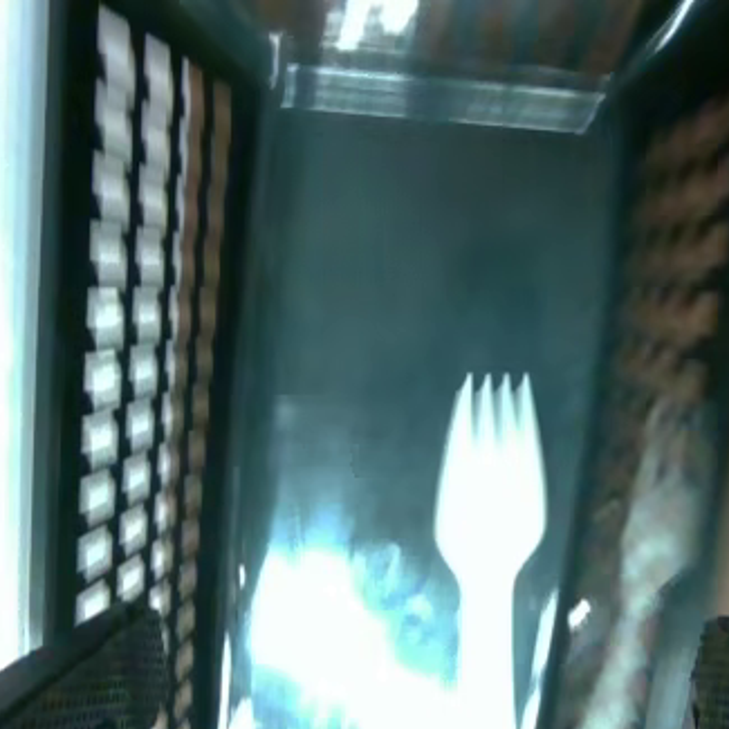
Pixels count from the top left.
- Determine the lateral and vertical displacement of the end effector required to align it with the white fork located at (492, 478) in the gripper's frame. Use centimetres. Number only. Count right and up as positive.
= [1.9, -3.9]
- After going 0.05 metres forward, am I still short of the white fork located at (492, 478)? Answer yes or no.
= yes
